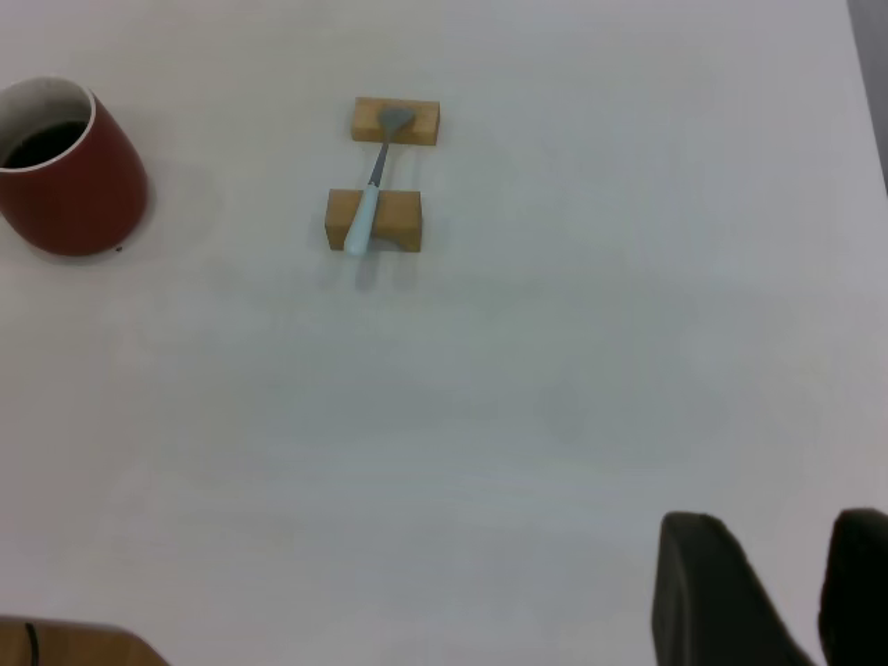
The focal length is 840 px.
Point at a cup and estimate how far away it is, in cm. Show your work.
Pixel: (71, 189)
Edges: (74, 82), (74, 255)
Span in the image = 255 - 82 = 173 px
Physical span ≈ 10.9 cm
Distance = focal length · physical span / span in the image = 840 · 10.9 / 173 = 52.9 cm
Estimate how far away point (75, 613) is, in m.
0.452
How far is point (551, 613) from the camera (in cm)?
44.9
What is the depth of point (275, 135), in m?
0.613
